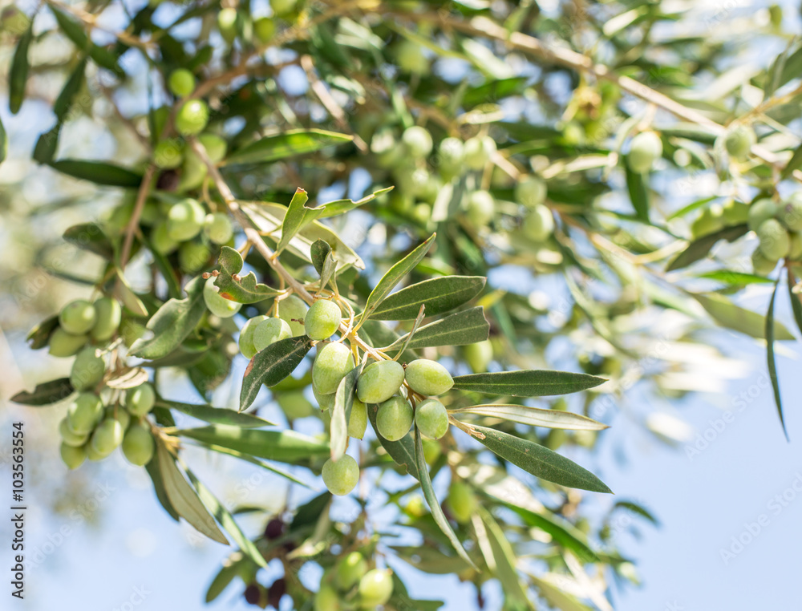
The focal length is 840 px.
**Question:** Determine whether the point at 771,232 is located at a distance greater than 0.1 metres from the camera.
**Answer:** yes

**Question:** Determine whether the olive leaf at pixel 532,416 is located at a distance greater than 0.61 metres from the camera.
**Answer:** no

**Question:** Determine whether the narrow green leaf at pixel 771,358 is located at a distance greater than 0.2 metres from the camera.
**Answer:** yes

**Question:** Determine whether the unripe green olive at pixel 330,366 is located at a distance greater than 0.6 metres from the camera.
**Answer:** no

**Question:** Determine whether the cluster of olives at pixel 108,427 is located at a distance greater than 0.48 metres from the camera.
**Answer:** no

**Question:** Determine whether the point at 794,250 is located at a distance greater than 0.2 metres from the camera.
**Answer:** yes

